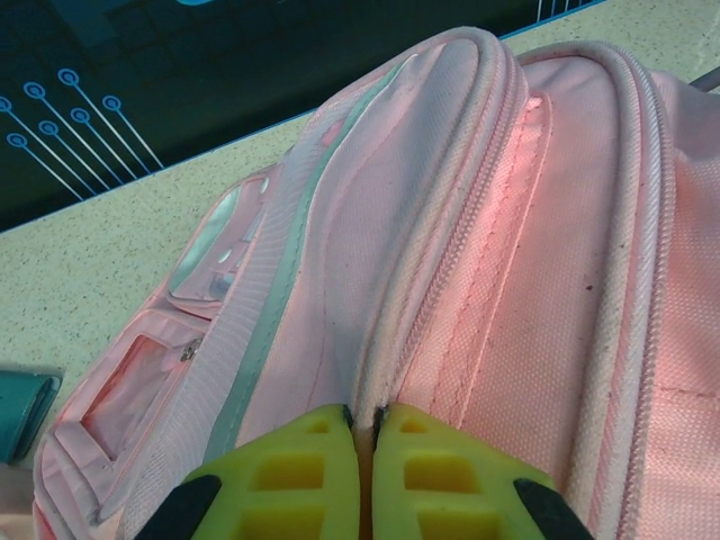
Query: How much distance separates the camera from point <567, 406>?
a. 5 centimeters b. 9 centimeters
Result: b. 9 centimeters
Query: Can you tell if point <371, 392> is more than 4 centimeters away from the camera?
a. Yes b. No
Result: a. Yes
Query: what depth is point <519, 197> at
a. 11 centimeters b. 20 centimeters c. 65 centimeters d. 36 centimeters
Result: a. 11 centimeters
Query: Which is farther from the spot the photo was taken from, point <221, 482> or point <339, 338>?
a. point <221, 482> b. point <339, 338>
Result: b. point <339, 338>
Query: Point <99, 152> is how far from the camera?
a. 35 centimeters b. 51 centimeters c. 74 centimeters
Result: b. 51 centimeters
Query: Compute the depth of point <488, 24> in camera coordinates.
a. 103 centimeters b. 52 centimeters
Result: b. 52 centimeters
